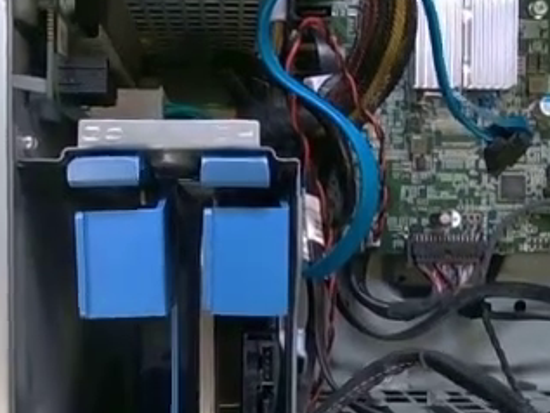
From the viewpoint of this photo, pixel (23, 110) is 16.7 centimeters away.
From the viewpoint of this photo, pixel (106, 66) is 18.6 centimeters away.
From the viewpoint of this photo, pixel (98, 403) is 24.9 centimeters away.
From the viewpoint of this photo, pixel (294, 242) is 16.9 centimeters away.
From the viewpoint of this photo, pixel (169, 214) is 17.5 centimeters away.
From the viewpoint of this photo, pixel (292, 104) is 24.5 centimeters away.
